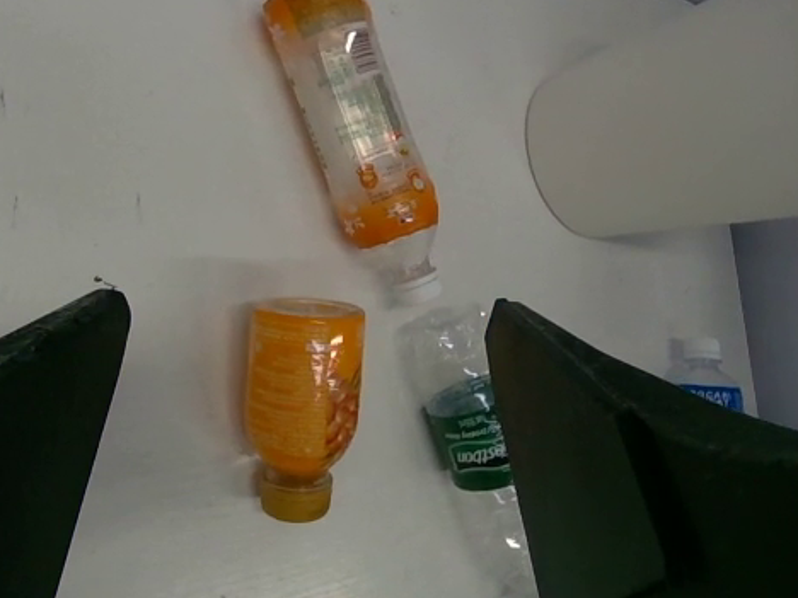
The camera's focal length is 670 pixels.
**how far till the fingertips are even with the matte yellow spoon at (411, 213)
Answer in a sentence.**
I can't tell, because I don't see any matte yellow spoon.

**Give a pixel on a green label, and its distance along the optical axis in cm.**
(473, 426), 42.6 cm

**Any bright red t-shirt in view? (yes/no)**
No

